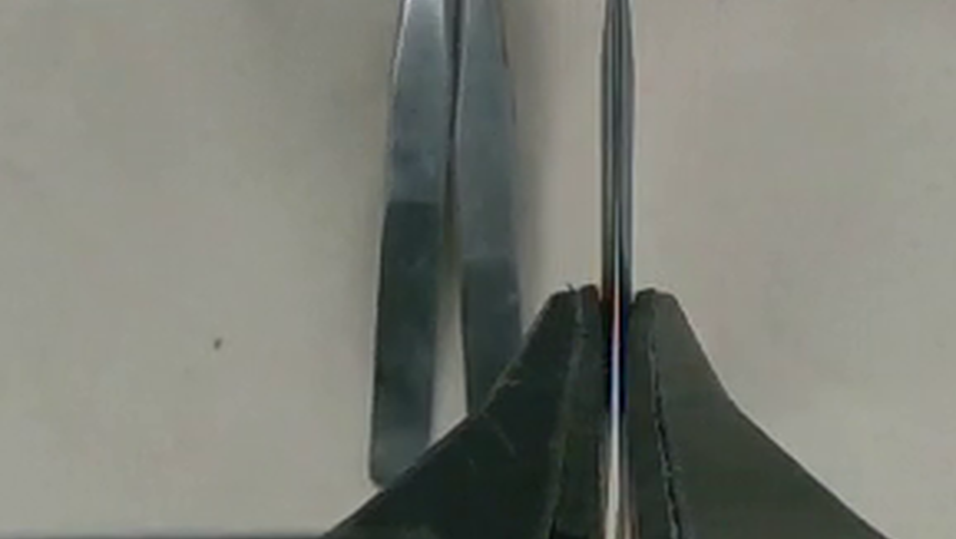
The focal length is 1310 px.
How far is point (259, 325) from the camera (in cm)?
21.1
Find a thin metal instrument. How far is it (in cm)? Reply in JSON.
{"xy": [451, 84], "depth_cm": 19.8}
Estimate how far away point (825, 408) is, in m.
0.224
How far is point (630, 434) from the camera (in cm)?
10.2
